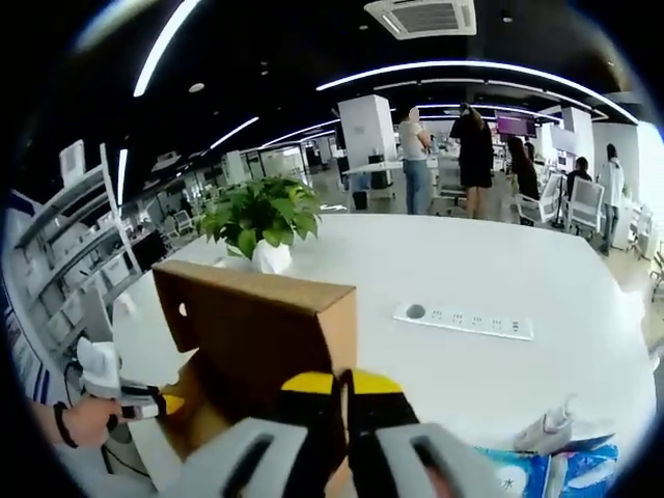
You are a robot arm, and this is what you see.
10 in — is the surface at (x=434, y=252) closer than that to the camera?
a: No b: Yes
a
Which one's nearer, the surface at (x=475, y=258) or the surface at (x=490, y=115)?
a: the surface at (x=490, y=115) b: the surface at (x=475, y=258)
b
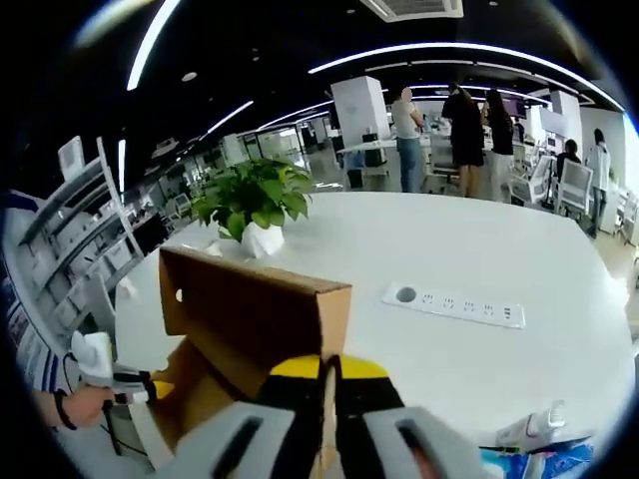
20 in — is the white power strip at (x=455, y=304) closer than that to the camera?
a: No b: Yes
b
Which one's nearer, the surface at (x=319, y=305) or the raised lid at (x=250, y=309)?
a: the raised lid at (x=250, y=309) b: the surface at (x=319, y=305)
b
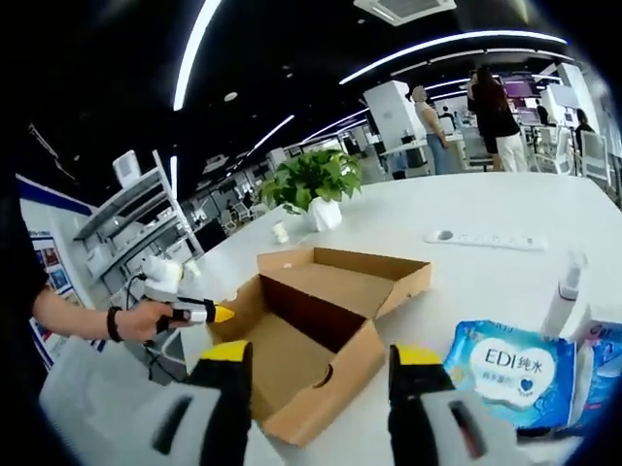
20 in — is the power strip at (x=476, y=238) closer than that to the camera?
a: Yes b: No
a
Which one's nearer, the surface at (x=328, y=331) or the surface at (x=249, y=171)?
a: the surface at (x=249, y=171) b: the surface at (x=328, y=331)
b
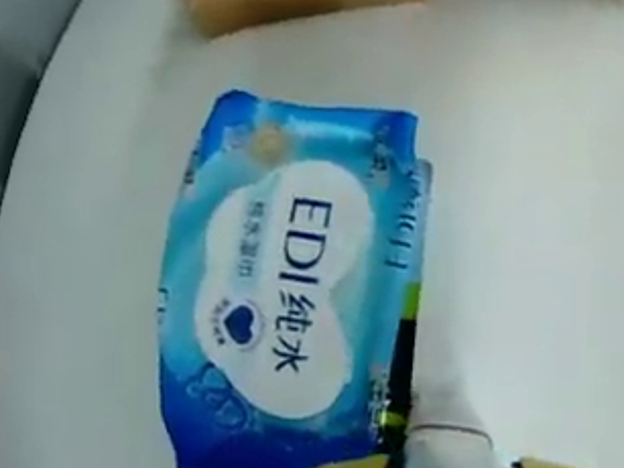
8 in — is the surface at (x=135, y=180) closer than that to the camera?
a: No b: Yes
a
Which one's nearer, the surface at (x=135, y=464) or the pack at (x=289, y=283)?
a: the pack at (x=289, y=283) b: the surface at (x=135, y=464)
a
